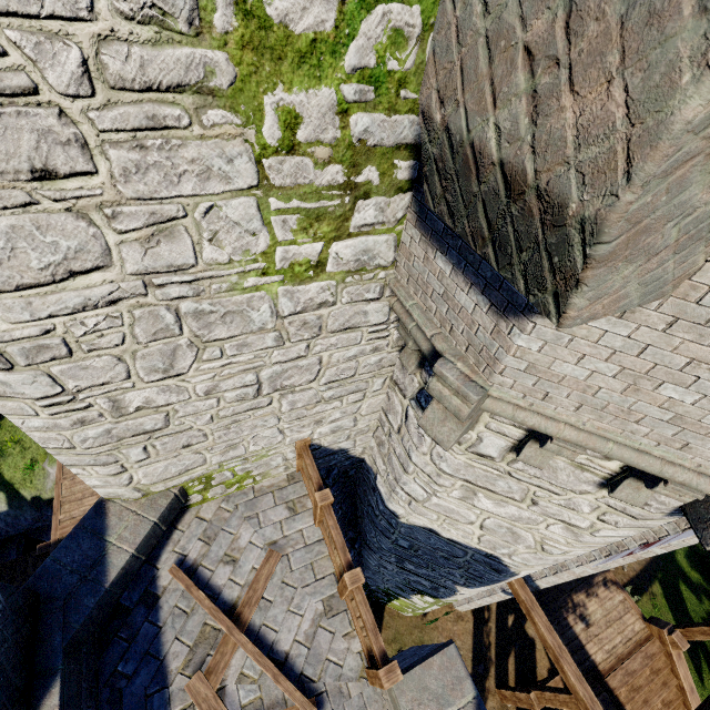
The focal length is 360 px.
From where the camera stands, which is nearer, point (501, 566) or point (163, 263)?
point (163, 263)

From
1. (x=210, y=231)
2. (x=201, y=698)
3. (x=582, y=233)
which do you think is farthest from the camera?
(x=201, y=698)

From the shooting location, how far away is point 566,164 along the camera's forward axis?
4.39 feet

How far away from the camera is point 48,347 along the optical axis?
298 cm

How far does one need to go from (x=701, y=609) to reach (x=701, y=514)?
1756cm

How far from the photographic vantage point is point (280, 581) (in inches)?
228

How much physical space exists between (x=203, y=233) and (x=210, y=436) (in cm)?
310

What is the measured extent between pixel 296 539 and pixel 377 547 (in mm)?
4053

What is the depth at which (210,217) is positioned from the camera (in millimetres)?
2742

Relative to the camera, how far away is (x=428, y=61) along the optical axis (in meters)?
1.86

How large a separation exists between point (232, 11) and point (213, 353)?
9.06 ft

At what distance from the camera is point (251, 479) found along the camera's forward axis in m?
6.52

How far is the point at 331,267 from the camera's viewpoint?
3.60 metres

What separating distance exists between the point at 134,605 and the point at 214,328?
4873 millimetres

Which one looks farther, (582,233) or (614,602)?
(614,602)

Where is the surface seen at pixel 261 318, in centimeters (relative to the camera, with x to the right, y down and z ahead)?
(-98, -38, 372)

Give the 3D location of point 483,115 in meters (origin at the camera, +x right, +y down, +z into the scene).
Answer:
(0.59, -1.10, 1.63)

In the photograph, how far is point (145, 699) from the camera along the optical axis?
4.79m

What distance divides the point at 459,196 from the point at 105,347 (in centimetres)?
320

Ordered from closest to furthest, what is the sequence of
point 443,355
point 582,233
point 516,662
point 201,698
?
point 582,233 < point 443,355 < point 201,698 < point 516,662

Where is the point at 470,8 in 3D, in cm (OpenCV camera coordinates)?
(51, -152, 155)

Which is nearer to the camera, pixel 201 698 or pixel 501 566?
pixel 201 698

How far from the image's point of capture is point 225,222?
9.24ft
